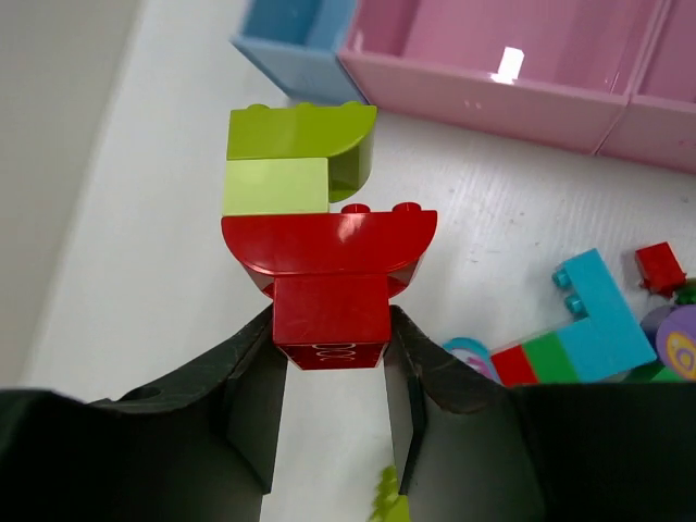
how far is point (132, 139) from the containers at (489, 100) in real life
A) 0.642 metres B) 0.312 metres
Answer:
B)
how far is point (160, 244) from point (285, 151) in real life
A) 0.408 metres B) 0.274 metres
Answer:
B)
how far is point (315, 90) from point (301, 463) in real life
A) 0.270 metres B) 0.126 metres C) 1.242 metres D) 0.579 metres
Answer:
A)
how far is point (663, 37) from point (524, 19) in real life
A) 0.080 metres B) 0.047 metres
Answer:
A)
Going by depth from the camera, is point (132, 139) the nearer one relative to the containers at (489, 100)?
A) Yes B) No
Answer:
B)
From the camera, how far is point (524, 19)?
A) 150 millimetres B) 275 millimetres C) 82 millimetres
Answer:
B)
